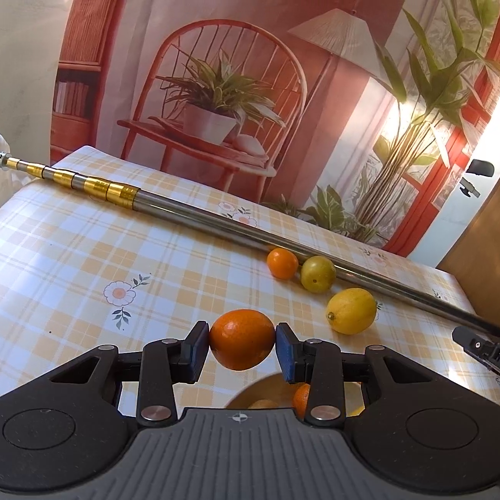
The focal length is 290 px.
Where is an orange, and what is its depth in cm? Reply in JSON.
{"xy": [242, 338], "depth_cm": 13.0}
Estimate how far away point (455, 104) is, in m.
0.517
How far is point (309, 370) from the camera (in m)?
0.098
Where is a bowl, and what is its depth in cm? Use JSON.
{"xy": [246, 396], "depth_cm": 20.0}
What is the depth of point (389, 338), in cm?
34.3
